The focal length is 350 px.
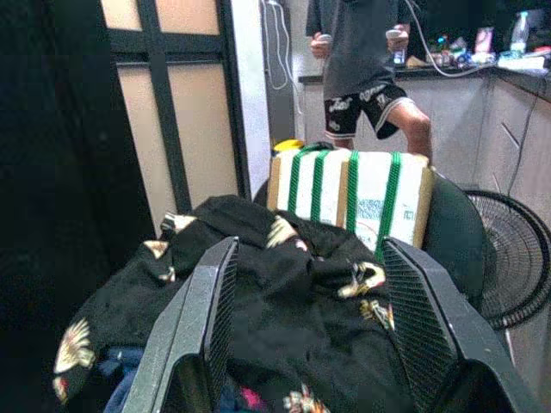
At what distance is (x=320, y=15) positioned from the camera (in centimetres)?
138.2

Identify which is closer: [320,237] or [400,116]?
[320,237]

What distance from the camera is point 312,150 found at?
0.576 meters

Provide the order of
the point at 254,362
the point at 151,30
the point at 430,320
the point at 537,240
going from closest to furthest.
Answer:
the point at 430,320 → the point at 254,362 → the point at 537,240 → the point at 151,30

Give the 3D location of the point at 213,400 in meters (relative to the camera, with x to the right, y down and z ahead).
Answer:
(-0.013, 0.043, 0.076)

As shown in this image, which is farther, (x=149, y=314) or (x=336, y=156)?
(x=336, y=156)

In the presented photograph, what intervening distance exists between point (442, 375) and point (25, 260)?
1.834 feet

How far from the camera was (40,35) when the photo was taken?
0.462m

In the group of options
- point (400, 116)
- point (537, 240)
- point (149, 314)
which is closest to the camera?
point (149, 314)

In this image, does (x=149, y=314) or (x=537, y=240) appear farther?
(x=537, y=240)

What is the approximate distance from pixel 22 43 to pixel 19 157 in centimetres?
14.5

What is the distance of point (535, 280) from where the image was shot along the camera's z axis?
700 mm

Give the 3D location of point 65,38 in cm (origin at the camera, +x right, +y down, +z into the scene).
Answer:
(-29.1, -22.8, 49.0)

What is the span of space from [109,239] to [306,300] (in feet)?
1.289

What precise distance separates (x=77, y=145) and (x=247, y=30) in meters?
0.846

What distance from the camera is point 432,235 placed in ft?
1.766

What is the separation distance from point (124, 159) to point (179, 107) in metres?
0.436

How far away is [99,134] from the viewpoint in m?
0.562

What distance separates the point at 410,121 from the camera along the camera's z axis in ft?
3.919

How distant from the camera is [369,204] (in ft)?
1.611

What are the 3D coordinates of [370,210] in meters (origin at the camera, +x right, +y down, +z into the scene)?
(0.135, 0.013, 0.490)

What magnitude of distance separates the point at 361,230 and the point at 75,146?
0.442 metres

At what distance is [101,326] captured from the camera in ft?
1.151
